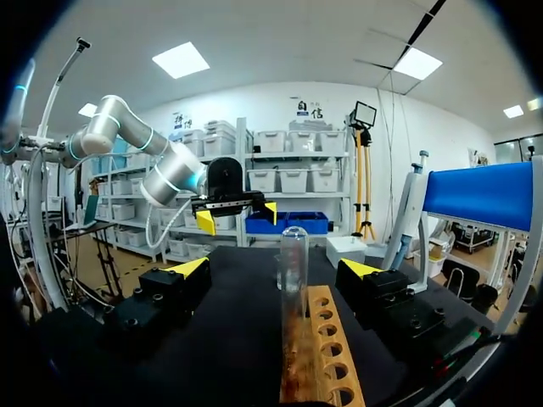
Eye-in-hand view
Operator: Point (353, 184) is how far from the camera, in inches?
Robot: That's 67 inches.
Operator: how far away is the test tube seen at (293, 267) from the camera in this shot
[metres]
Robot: I'd estimate 0.12 metres.
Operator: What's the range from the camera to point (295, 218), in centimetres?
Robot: Point (295, 218) sits about 204 centimetres away.
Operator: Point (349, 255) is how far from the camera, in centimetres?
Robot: About 48 centimetres from the camera.
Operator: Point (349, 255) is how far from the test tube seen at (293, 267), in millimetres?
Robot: It comes to 434 millimetres.
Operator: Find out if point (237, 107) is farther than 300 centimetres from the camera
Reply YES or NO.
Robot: NO.
